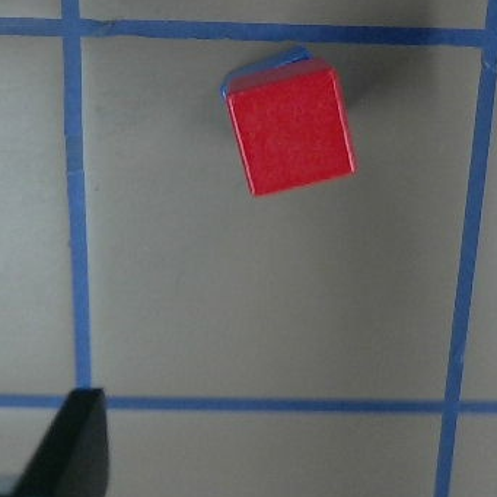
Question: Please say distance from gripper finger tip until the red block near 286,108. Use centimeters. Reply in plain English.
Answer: Straight-line range from the fingertips to the red block near 286,108: 17.5 cm.

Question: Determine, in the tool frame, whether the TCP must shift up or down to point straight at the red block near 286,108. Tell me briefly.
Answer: You'd move up.

